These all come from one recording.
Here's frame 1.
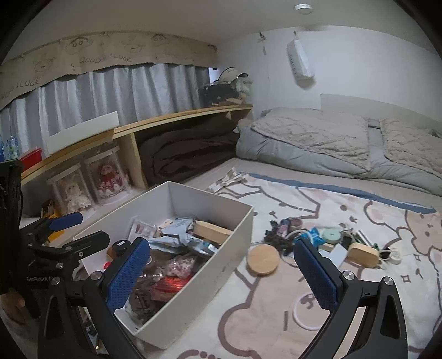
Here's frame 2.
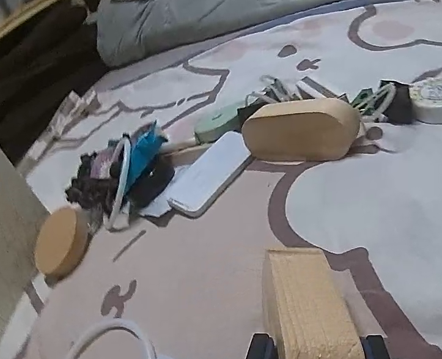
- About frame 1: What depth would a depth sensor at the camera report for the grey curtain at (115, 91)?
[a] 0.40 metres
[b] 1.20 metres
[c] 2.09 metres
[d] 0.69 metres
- d
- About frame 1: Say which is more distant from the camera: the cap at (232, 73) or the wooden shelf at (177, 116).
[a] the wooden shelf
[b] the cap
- b
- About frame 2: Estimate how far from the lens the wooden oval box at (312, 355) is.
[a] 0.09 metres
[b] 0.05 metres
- a
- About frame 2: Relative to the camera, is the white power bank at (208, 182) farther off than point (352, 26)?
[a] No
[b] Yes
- a
